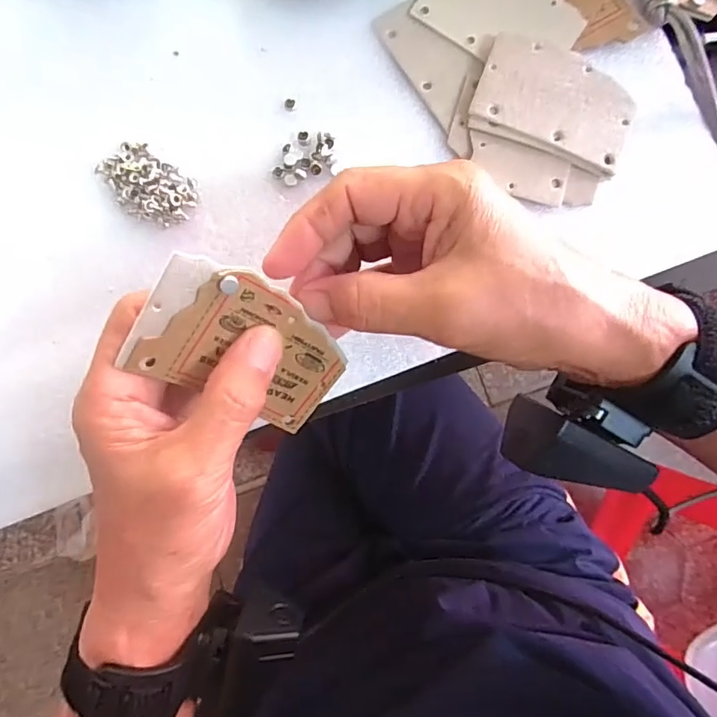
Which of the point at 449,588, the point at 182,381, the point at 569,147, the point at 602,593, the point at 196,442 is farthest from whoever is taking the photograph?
the point at 602,593

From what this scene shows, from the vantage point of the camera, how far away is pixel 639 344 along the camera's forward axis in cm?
18.4

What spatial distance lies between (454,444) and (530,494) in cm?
7.4

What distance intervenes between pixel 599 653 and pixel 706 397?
0.653ft

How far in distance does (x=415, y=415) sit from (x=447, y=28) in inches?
10.99

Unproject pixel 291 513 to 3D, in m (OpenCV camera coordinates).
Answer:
(-0.060, 0.139, 0.460)

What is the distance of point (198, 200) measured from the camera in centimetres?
27.2

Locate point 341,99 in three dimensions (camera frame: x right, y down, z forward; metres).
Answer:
(-0.009, -0.143, 0.281)

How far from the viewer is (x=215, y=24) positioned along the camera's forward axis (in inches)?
11.22

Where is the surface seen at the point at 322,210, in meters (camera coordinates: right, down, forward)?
(-0.014, -0.056, 0.191)

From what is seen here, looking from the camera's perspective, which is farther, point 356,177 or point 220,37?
point 220,37

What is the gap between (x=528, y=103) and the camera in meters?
0.270

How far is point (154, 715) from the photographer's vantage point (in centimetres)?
20.8

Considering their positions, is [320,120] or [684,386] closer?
[684,386]

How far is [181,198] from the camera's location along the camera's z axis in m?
0.269

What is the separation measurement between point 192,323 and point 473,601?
0.278 meters

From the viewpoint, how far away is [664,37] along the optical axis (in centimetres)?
28.9

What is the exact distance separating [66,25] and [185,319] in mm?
213

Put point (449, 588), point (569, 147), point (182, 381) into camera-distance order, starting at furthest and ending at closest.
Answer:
point (449, 588) > point (569, 147) > point (182, 381)

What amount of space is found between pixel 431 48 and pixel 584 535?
38.6cm

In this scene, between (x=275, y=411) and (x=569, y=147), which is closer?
(x=275, y=411)

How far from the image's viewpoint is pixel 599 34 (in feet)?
0.935

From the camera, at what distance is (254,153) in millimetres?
275
